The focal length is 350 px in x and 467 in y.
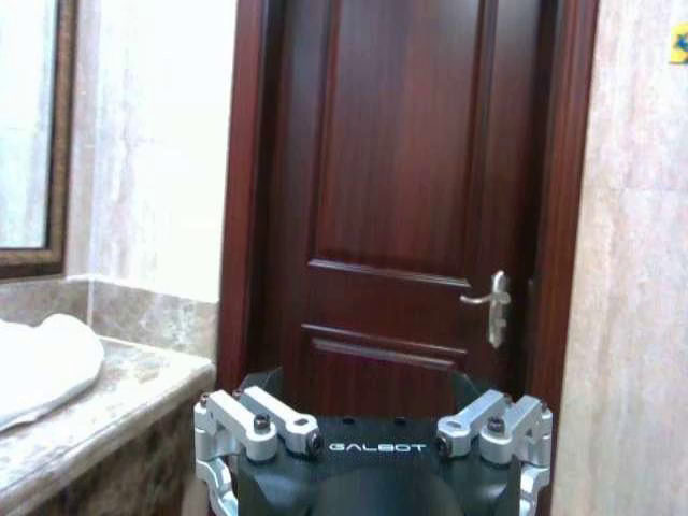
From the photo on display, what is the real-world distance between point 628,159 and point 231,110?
912 millimetres

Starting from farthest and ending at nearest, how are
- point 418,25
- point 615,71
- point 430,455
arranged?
1. point 418,25
2. point 615,71
3. point 430,455

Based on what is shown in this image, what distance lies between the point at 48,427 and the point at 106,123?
0.644 metres

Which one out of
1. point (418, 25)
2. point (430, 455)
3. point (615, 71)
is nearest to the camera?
point (430, 455)

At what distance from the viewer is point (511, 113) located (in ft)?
2.892

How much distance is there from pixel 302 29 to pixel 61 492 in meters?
0.906

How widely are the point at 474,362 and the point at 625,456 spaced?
0.339m

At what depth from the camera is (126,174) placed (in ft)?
3.082

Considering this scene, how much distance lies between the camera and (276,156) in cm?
97.4

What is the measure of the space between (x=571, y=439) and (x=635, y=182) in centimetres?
44.7

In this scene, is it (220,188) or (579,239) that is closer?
(579,239)

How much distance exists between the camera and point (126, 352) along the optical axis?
33.88 inches

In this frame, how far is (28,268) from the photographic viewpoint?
0.775m

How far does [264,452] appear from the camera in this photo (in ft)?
0.396

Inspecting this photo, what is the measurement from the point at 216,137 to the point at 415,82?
20.87 inches

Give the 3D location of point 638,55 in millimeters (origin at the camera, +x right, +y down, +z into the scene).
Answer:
(623, -336, 751)

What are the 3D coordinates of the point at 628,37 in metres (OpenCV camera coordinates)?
(0.604, -0.366, 0.752)

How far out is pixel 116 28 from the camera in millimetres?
944

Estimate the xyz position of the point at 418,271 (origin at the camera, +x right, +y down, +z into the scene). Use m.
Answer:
(0.187, 0.016, 0.932)

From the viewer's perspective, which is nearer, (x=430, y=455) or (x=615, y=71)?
(x=430, y=455)

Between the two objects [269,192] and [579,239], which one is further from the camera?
[269,192]

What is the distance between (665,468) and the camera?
0.756 m

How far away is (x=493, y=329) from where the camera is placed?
0.895m
